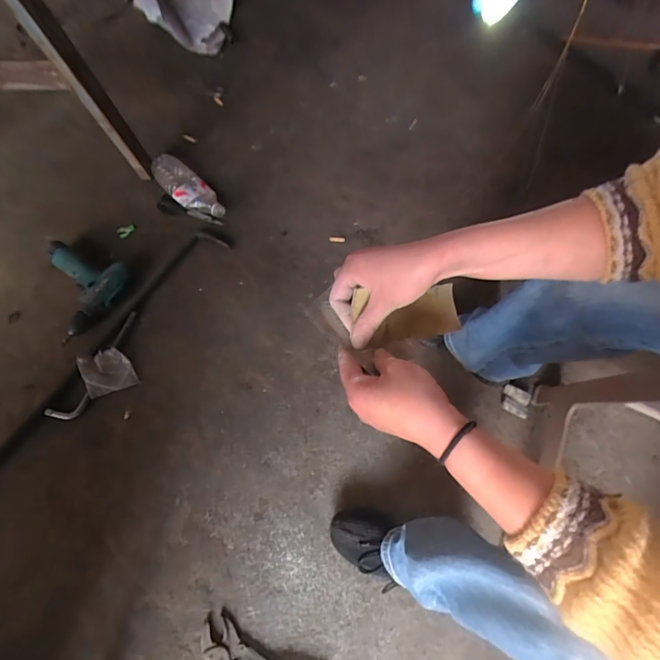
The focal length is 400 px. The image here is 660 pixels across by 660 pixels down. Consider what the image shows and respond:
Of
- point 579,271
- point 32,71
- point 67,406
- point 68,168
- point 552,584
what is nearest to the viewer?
point 552,584

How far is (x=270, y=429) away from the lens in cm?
79.4

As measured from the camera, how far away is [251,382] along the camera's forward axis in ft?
2.702

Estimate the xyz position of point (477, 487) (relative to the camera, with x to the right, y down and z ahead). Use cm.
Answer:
(10.9, 11.6, 29.6)

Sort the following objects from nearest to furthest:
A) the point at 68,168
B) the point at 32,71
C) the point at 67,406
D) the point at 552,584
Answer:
the point at 552,584, the point at 32,71, the point at 67,406, the point at 68,168

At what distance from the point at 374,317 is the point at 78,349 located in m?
0.682

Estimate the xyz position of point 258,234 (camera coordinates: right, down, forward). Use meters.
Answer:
(-0.168, -0.224, 0.938)

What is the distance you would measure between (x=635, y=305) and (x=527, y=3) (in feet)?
5.540

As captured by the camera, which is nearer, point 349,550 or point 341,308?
point 341,308

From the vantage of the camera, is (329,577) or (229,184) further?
(229,184)

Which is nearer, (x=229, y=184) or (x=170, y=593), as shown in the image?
(x=170, y=593)

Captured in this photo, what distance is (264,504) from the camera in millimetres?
744

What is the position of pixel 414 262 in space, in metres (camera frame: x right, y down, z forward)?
(0.078, -0.063, 0.372)

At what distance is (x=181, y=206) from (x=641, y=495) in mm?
1158

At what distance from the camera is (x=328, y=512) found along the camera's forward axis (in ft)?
2.454

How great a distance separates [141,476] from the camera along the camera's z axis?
2.421 feet

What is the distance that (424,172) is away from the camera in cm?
113.0

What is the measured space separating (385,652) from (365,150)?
1.155 meters

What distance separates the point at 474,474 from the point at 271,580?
0.561m

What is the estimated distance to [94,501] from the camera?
28.25 inches

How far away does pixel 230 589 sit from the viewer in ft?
2.265

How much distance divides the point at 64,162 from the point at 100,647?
95.7 cm

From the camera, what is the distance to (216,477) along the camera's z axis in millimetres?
752
